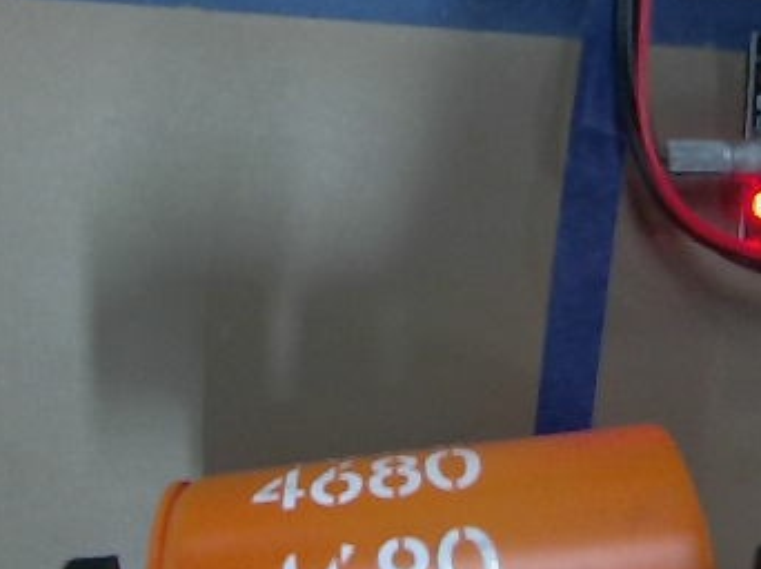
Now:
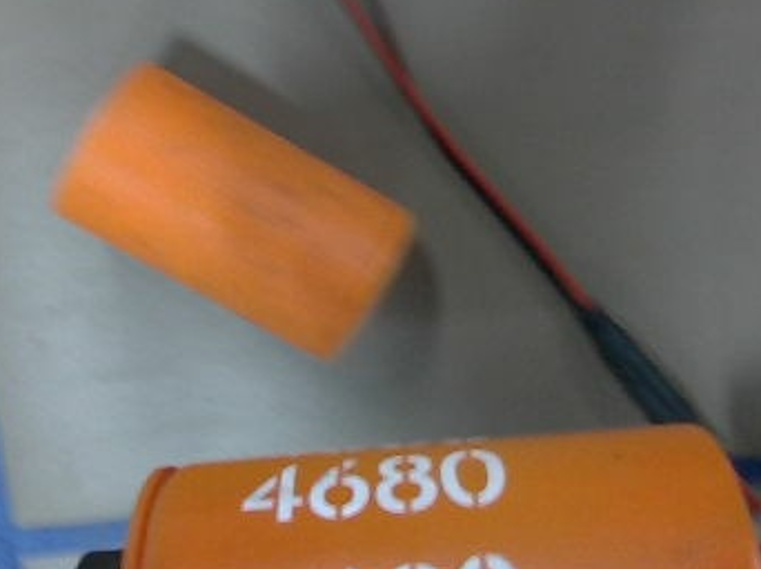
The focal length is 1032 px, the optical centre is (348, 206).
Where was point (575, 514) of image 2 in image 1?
moved
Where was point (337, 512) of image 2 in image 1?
moved
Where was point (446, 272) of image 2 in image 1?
out of view
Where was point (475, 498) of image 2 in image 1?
moved
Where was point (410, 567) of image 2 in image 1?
moved
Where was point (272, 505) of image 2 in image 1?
moved
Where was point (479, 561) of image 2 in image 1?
moved
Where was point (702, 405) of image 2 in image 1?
out of view
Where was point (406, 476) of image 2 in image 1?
moved
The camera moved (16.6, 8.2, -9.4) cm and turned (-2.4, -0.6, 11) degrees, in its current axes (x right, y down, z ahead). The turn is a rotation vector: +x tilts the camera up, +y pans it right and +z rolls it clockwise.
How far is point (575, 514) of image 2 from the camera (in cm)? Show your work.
Same point in image 1: it moved, so can't triangulate
Estimated depth ≈ 12.9 cm
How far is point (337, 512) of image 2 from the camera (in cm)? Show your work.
Same point in image 1: it moved, so can't triangulate
Estimated depth ≈ 13.3 cm
